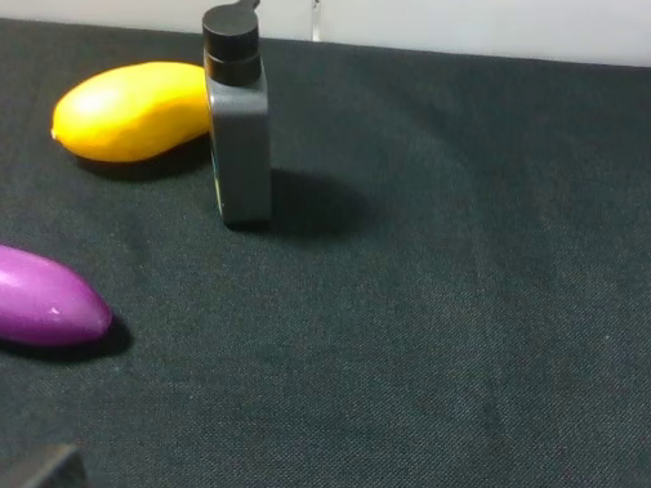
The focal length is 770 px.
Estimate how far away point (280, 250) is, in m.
0.508
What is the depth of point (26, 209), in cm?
51.3
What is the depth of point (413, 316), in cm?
48.1
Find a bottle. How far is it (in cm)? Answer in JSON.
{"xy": [235, 76], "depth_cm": 44.8}
